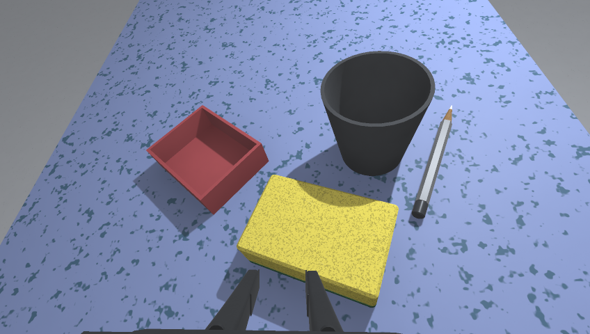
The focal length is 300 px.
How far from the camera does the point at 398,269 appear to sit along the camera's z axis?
231 millimetres

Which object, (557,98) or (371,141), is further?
(557,98)

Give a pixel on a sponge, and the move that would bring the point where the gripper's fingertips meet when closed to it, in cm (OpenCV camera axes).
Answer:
(321,236), offset (2.6, -0.7, 6.3)

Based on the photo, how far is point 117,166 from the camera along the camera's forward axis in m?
0.347

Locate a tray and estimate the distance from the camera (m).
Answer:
(209, 157), 0.326 m

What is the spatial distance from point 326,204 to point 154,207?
184mm

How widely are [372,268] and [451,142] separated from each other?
16.0 cm

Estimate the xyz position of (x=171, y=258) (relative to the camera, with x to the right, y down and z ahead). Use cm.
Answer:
(-11.2, 8.3, 27.0)

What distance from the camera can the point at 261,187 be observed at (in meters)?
0.296

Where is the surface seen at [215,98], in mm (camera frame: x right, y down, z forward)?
(-103, -89, 386)

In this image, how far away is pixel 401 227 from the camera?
0.249 meters

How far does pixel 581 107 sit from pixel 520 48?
4.209ft

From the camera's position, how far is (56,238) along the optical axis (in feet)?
0.999

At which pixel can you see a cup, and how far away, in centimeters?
(373,101), 28.6 centimeters

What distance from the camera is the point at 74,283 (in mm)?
272

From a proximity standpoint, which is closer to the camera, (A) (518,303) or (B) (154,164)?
(A) (518,303)

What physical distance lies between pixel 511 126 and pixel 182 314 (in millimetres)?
341

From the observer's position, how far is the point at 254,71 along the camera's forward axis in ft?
1.327

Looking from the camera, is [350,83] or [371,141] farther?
[350,83]

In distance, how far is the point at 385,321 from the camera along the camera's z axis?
213mm

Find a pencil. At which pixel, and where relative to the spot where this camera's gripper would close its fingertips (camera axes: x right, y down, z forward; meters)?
(432,167), offset (0.129, -0.058, 0.109)
